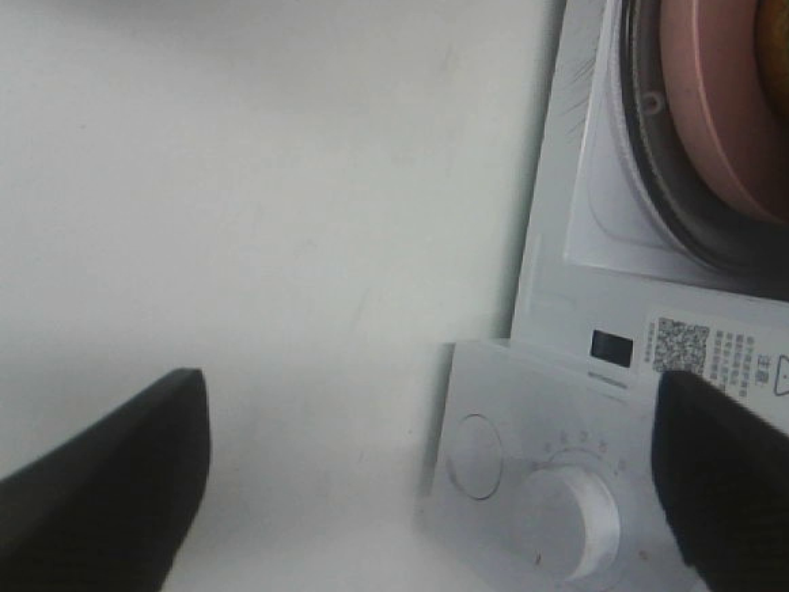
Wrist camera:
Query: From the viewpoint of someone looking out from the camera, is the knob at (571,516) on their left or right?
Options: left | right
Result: right
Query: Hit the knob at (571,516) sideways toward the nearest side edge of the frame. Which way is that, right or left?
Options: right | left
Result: right
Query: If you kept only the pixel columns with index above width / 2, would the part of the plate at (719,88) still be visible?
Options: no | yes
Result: yes
